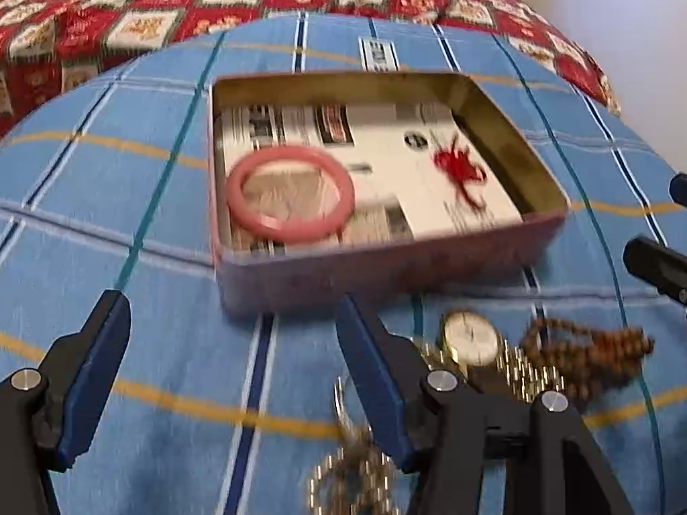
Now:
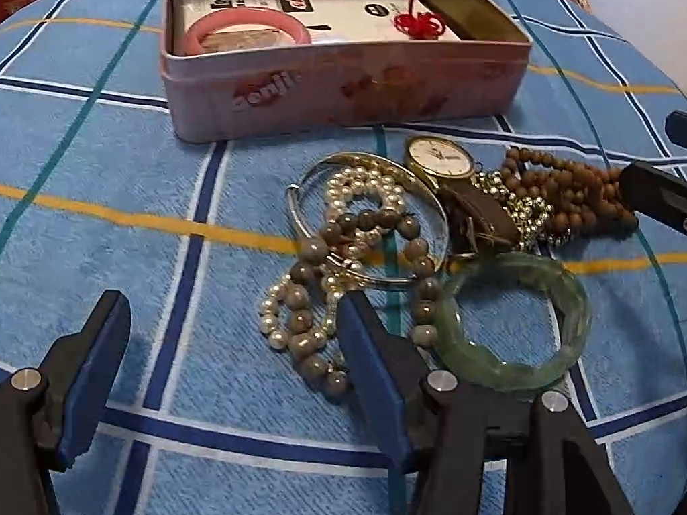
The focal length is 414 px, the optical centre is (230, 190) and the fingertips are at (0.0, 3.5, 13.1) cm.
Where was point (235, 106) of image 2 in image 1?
[282, 289]
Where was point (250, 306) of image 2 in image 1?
[296, 484]
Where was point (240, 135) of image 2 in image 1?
[284, 309]
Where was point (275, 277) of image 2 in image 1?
[318, 459]
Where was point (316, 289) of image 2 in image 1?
[354, 478]
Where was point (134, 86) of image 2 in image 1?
[176, 237]
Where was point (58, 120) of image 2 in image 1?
[100, 276]
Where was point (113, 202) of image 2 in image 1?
[168, 386]
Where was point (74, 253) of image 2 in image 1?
[132, 437]
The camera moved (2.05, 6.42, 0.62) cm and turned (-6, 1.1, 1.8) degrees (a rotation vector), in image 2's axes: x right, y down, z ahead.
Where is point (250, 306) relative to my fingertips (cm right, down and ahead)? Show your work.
Same point in image 1: (296, 484)
Lens distortion: too large to triangulate
Estimated depth ≈ 14.0 cm
Right of the camera = (x - centre x) · depth / focal length = (250 - 230) · 14.0 / 414 = 0.7 cm
Down from the camera = (y - centre y) · depth / focal length = (306 - 190) · 14.0 / 414 = 3.9 cm
Offset = (right, down, depth) - fingertips = (0.7, 3.9, 14.0) - (0.0, 3.5, 13.1) = (0.7, 0.4, 0.9) cm
Between the fingers? maybe
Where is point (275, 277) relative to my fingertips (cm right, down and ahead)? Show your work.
Same point in image 1: (318, 459)
Lens distortion: too large to triangulate
Estimated depth ≈ 14.7 cm
Right of the camera = (x - centre x) · depth / focal length = (275 - 230) · 14.7 / 414 = 1.6 cm
Down from the camera = (y - centre y) · depth / focal length = (277 - 190) · 14.7 / 414 = 3.1 cm
Offset = (right, down, depth) - fingertips = (1.6, 3.1, 14.7) - (0.0, 3.5, 13.1) = (1.6, -0.4, 1.6) cm
Between the fingers? no
